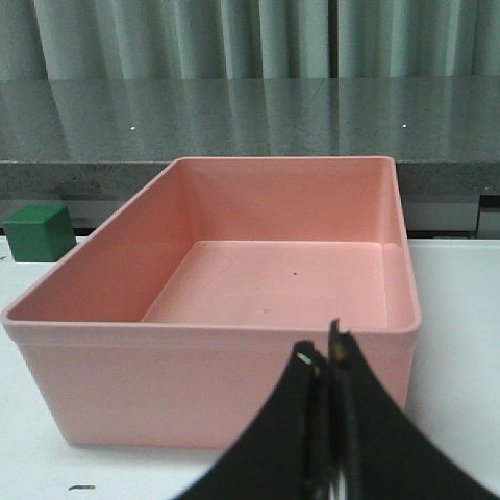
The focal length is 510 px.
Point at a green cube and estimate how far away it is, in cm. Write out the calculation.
Pixel: (39, 231)
Opposite edges: (31, 205), (47, 261)
Apparent span = √((47 − 31)² + (261 − 205)²) = 58 px
Actual span ≈ 6.9 cm
Distance = focal length × actual span / apparent span = 510 × 6.9 / 58 = 60.7 cm
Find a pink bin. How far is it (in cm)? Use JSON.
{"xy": [158, 332], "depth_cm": 29.0}
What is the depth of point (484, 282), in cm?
51.5
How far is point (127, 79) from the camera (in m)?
1.09
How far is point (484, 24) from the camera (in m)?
1.11
